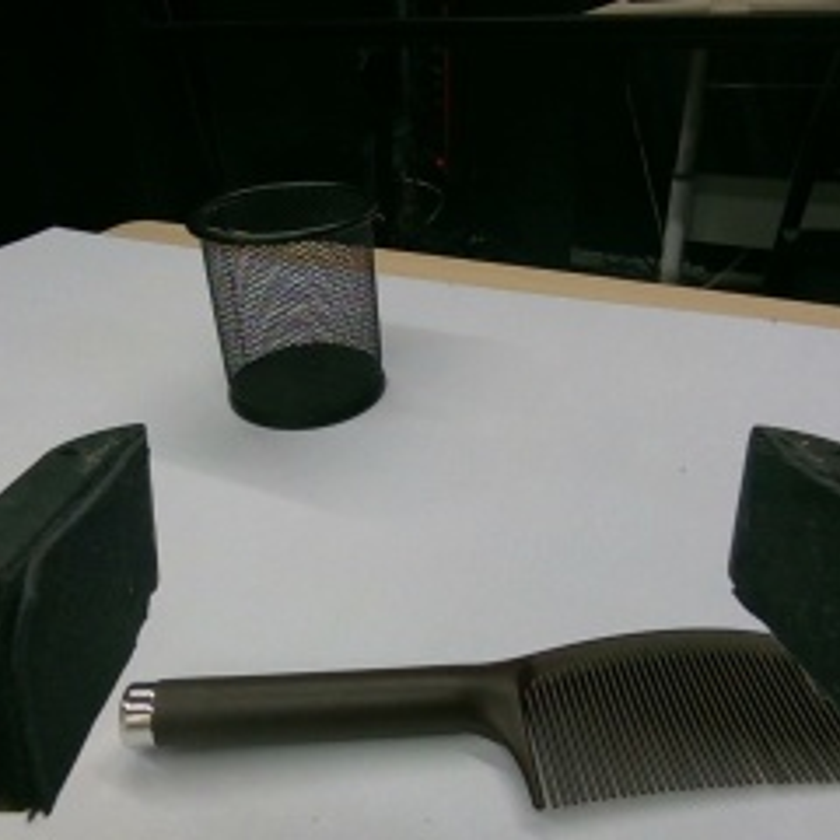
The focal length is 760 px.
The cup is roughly 3.0 inches across.
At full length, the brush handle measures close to 4.4 inches.
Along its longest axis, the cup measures 5.0 inches.
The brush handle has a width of 0.7 inches.
